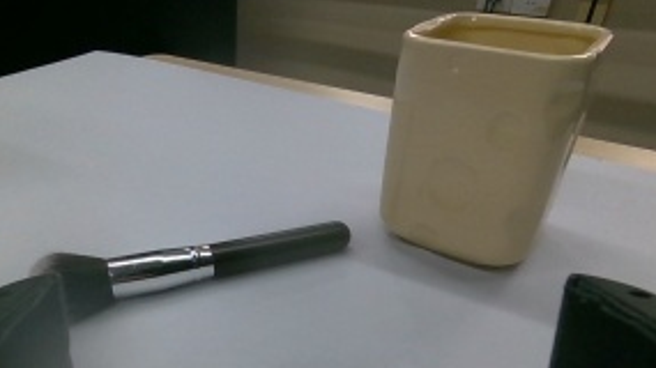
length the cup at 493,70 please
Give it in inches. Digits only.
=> 5.1
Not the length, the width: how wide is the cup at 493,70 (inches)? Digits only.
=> 3.2
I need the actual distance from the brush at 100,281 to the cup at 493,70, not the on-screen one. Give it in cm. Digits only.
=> 19.4
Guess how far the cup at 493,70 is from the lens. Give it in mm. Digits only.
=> 207
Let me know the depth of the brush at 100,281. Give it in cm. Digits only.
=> 23.0
